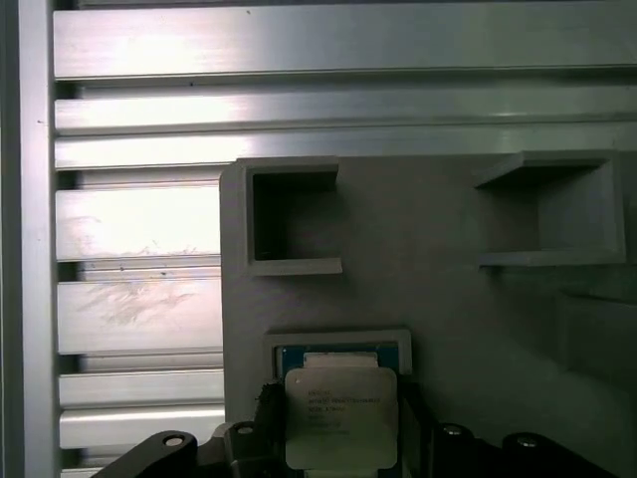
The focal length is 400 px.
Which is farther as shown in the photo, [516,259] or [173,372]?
[173,372]

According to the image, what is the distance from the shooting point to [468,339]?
165 mm

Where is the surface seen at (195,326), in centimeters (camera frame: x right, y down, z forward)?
(-5.2, 3.6, 17.0)

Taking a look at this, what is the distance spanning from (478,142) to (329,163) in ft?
0.277

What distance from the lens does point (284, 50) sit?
0.572 feet

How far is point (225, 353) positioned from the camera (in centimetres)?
16.3

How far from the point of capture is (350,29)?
17.5 cm

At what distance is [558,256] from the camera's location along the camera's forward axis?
0.130 meters

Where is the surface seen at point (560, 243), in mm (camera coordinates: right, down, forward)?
(95, 0, 152)

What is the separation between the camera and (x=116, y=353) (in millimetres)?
169

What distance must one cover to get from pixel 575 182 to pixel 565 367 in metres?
0.079

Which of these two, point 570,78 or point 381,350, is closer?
point 381,350

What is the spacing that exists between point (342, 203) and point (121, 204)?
0.096m

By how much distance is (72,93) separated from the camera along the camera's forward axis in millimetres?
174

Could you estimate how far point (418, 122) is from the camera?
6.89 inches

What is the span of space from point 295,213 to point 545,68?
0.131 metres

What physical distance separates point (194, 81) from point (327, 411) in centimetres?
15.0

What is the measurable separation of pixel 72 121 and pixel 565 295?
0.741 feet

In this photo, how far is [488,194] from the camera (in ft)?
0.549

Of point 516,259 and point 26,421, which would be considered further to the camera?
point 26,421

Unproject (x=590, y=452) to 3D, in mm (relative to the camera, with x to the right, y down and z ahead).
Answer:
(116, 88, 165)
